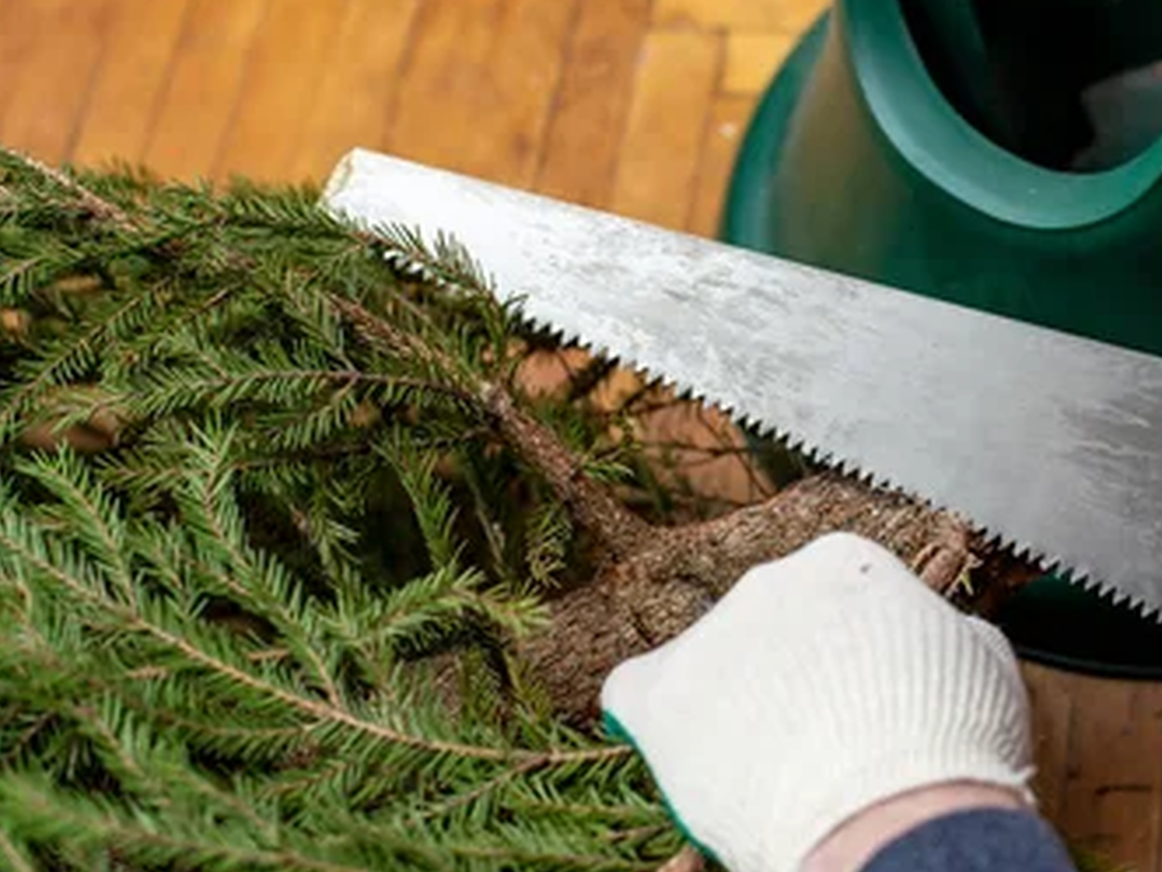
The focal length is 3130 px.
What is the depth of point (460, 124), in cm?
131.1
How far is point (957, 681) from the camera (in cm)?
89.7
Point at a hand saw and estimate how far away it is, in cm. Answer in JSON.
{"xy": [1062, 457], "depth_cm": 100.1}
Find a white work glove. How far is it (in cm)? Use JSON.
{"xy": [820, 709], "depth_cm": 88.7}
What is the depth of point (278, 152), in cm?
131.7
